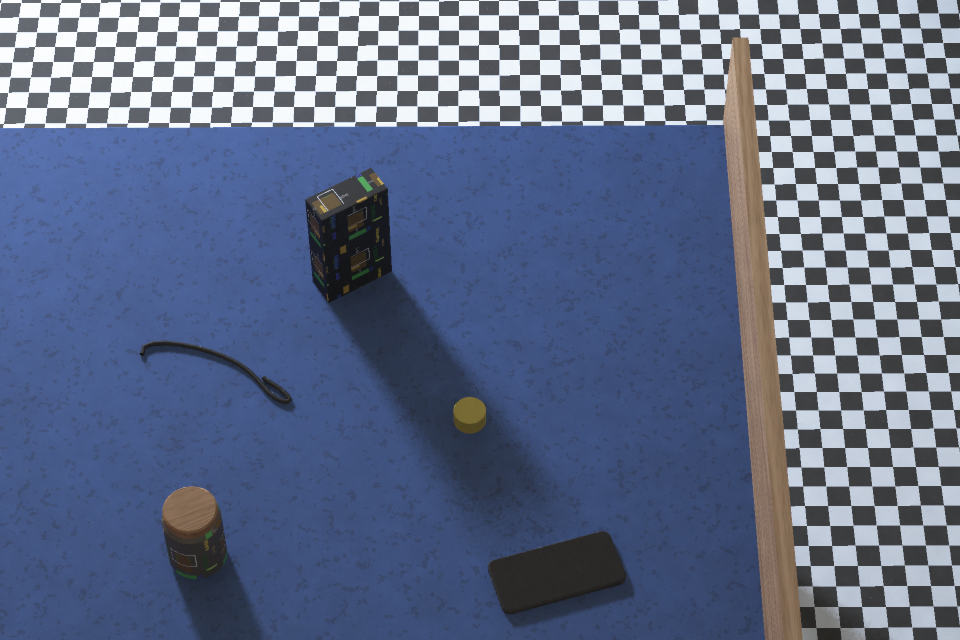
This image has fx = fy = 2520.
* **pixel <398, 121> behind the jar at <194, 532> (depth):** 1.68 m.
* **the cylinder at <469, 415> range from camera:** 2.97 m.
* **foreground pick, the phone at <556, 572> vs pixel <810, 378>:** The phone at <556, 572>.
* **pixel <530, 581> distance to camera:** 2.85 m.
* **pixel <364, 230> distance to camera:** 3.02 m.
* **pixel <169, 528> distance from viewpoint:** 2.79 m.
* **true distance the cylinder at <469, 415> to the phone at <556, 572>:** 0.23 m.
